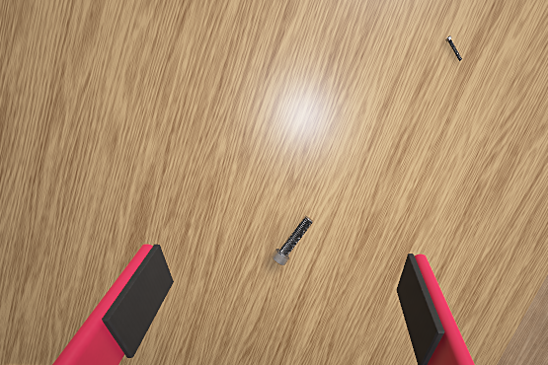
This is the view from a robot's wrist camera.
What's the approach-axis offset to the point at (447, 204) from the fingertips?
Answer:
14.7 centimeters.
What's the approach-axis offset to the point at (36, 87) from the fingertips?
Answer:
12.3 centimeters.
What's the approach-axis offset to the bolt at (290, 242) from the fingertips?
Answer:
10.0 centimeters.
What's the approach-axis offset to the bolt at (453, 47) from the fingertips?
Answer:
19.2 centimeters.
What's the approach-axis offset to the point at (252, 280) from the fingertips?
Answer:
9.0 centimeters.
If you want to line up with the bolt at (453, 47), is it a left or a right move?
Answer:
Right.
